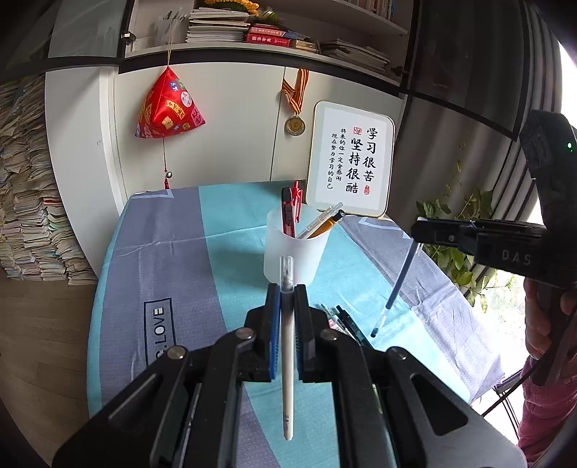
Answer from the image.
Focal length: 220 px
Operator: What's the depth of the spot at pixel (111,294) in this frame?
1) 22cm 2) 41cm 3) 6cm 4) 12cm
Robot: 1) 22cm
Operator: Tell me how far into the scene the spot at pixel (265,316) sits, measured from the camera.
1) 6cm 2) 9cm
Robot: 2) 9cm
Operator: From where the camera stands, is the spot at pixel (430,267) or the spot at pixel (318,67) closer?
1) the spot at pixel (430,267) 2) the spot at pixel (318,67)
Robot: 1) the spot at pixel (430,267)
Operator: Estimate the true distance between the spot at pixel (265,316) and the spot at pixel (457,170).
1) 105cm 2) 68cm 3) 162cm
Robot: 2) 68cm
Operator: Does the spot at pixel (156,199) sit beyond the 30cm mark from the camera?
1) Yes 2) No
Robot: 1) Yes
